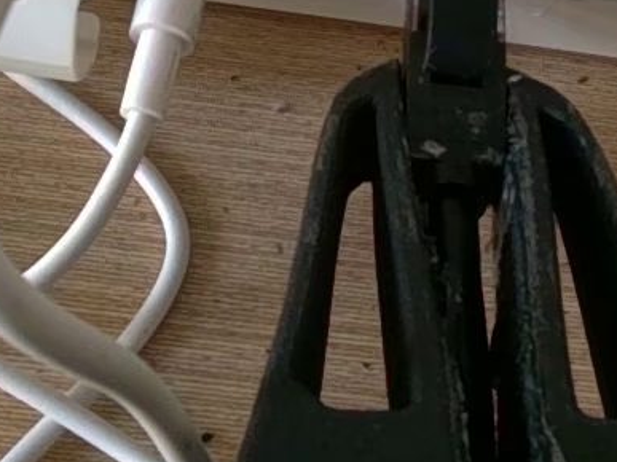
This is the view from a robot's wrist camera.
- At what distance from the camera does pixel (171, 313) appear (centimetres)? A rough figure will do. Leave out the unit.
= 14
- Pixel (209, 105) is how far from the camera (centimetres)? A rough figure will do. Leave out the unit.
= 15
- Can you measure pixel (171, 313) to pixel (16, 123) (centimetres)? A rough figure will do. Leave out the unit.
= 4
